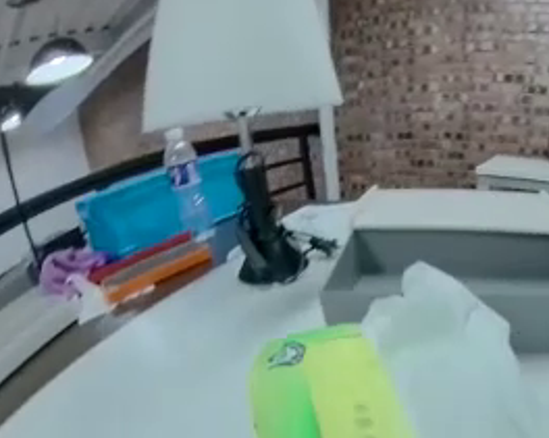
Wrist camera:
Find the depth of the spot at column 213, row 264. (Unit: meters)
I'd say 0.544 m.

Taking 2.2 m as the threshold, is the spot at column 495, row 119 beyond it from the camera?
no

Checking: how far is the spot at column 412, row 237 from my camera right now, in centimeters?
Estimated at 31.2 cm.

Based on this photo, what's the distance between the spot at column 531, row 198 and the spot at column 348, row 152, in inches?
Around 85.9 in, point to point.

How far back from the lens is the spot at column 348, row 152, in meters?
About 2.442 m from the camera.

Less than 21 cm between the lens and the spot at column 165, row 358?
no

